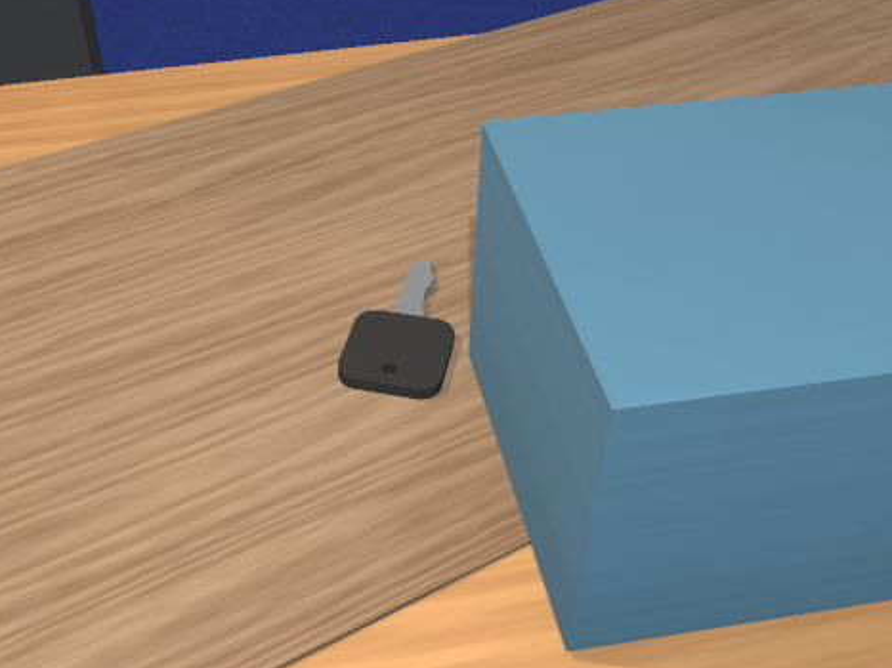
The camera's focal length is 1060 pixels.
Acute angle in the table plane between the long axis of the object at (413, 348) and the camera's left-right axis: 79°
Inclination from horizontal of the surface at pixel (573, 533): 90°
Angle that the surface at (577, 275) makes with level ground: 0°
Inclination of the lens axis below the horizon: 42°
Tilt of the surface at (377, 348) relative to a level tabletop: 0°
